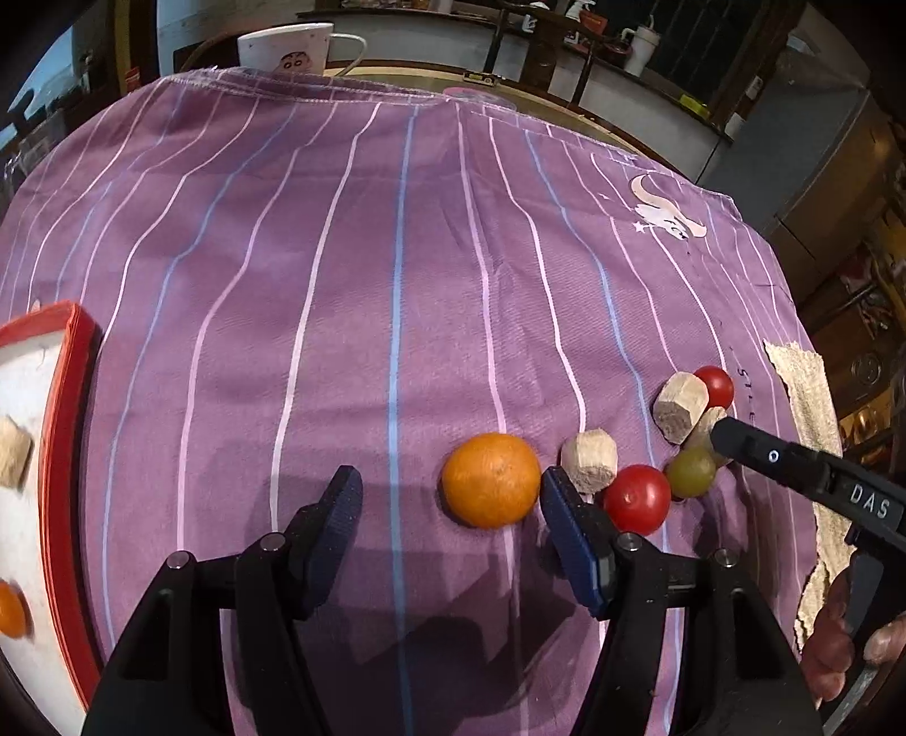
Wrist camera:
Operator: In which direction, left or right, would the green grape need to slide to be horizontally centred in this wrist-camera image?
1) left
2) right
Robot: 1
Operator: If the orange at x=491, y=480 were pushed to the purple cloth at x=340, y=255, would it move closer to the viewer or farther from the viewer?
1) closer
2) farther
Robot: 2
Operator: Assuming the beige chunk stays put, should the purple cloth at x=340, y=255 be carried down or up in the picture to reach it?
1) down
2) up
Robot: 1
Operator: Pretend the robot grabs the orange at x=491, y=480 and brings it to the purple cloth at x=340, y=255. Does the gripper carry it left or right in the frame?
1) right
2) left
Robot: 2
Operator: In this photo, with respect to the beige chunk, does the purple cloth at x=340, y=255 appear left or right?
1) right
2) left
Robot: 2
